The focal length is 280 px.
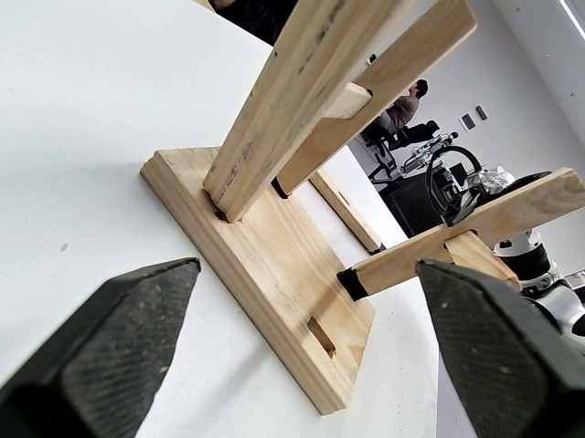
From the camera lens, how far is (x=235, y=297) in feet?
0.677

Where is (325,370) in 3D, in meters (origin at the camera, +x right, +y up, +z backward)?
(0.018, -0.098, -0.208)

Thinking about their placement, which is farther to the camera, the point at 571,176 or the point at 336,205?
the point at 336,205

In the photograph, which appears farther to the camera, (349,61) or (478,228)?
(478,228)

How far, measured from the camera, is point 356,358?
0.253 meters

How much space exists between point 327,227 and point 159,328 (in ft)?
1.177

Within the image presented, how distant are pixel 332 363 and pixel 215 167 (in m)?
0.174

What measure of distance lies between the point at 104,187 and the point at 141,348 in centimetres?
15.6

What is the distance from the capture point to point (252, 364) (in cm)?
19.3

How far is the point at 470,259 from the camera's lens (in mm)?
254

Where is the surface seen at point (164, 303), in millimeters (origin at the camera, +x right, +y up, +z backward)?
(-38, -17, -76)

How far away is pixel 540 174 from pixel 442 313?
295mm

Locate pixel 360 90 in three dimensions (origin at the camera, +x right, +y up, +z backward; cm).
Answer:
(5.1, 13.0, -24.1)

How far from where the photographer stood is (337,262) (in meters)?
0.338

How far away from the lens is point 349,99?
23.0 cm

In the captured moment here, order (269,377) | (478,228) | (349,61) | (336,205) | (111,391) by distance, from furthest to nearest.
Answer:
(336,205), (478,228), (269,377), (349,61), (111,391)

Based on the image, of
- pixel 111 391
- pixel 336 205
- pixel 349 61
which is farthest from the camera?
pixel 336 205

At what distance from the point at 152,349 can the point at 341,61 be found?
15.0cm

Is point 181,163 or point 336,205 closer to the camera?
point 181,163

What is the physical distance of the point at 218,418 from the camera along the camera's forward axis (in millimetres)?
160

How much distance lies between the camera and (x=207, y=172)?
0.220 meters

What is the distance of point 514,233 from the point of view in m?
0.269

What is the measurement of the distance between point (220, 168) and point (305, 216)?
0.506 feet
